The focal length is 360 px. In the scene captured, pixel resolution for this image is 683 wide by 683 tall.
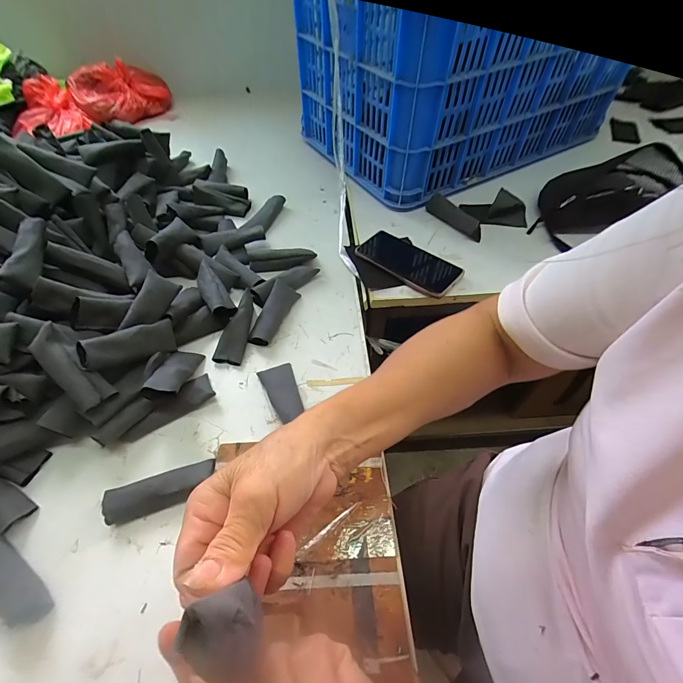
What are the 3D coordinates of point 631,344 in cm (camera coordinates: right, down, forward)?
(16.0, 0.3, 20.7)

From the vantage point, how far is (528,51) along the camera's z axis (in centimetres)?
57.4

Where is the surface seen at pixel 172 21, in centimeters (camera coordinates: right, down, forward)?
(-50.2, -94.1, 107.4)

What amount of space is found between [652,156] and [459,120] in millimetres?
319

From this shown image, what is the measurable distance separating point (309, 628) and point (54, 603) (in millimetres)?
232

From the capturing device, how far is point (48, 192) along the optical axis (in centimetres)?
53.3

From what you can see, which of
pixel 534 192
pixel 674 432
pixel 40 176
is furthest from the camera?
pixel 534 192

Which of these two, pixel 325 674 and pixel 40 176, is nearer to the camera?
pixel 325 674

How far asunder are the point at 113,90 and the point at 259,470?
1156 millimetres

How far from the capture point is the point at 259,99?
1.06m

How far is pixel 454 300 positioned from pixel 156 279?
0.42 metres

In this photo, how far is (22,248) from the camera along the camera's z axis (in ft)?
1.38

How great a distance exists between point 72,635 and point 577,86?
1.05 meters

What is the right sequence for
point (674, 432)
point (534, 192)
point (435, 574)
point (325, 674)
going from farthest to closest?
point (534, 192)
point (435, 574)
point (674, 432)
point (325, 674)

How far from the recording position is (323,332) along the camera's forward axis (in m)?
0.50

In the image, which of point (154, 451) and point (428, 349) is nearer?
point (428, 349)

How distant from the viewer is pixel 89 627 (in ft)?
0.96

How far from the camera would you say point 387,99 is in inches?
23.73

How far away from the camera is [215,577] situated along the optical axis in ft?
0.51

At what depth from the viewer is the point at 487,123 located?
631mm

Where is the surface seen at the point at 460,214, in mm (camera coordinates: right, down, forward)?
(211, -226, 663)

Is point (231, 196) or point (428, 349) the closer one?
point (428, 349)

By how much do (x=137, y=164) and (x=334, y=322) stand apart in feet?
1.67
